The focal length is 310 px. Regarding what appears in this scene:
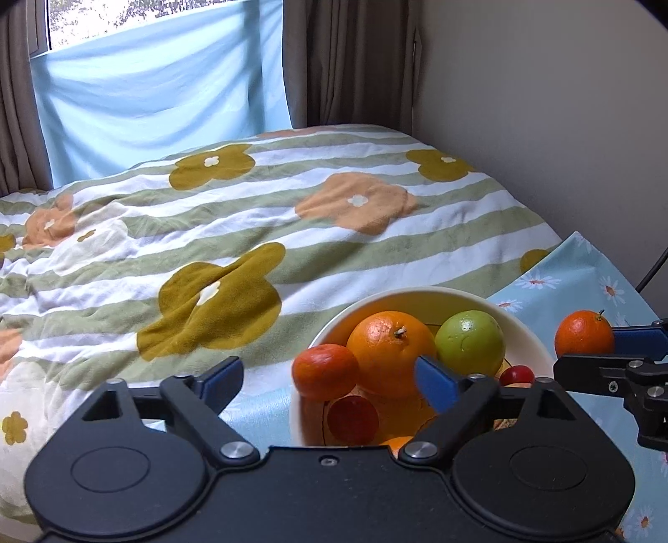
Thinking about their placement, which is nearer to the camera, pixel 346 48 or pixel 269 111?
pixel 346 48

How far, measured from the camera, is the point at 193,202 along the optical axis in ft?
2.34

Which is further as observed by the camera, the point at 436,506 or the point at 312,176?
the point at 312,176

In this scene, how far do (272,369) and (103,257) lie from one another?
1.679 ft

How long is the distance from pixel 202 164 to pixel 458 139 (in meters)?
0.94

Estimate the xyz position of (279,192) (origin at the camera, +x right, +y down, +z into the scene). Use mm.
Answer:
(-124, -244, 747)

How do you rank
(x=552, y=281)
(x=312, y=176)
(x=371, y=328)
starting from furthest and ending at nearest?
(x=312, y=176) > (x=552, y=281) > (x=371, y=328)

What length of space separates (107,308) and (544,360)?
2.200ft

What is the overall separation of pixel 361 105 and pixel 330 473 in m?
1.43

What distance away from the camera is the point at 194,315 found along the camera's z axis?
0.47 meters

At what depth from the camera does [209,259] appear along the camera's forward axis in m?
0.59

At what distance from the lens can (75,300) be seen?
0.50m

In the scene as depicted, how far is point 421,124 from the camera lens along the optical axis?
119.9cm

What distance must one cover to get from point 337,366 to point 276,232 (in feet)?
1.66

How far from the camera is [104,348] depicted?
1.417ft

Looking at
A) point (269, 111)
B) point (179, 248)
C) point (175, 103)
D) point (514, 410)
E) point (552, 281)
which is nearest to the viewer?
point (514, 410)

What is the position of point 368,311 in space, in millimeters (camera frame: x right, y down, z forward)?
(29, 16, 230)

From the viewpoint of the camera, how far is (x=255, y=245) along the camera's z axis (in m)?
0.61

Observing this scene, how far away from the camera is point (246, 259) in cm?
56.0

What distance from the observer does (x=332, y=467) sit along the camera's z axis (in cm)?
5.8

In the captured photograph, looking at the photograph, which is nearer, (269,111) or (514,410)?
(514,410)

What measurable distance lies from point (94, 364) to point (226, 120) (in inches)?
45.51

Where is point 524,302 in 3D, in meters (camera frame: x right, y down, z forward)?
(0.207, 0.014, 0.282)
